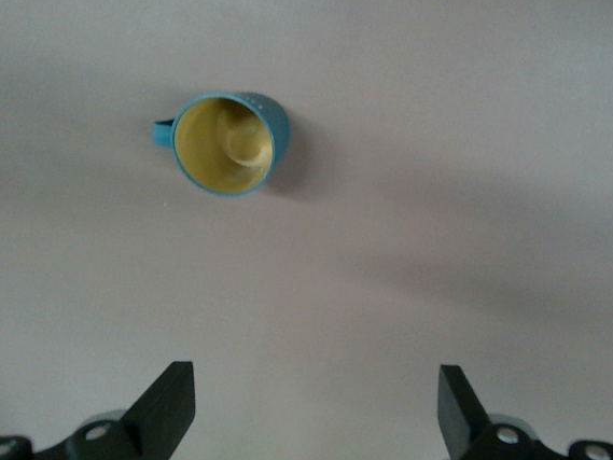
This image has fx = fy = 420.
How deep is the cup relative to the fingertips, in the gripper's pointing direction? I need it in cm. Answer in JSON. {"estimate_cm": 27.0}
Do we move right or left to line up with the cup? Answer in JSON. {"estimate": "left"}
In image space from the wrist cam, does the gripper go up or down toward the cup? Answer in JSON. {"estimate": "up"}
